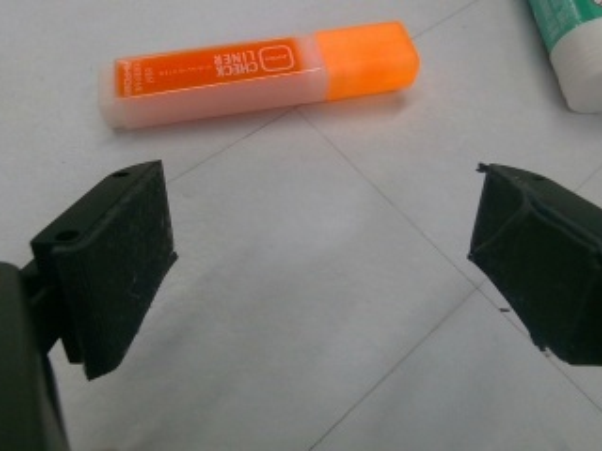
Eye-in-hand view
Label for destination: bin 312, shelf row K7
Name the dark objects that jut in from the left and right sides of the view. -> Gripper fingers
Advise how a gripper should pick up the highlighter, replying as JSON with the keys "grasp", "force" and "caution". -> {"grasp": "close the fingers across the narrow width of the body, near its middle", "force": "light to moderate", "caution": "avoid pulling on the cap, which could come off"}
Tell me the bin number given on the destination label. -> Bin 312
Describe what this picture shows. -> Two dark gripper fingers reach over a pale surface marked with thin lines, with an orange marker lying beyond them and part of a green and white object in the top right corner.
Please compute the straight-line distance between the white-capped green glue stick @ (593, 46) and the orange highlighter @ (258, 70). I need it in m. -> 0.126
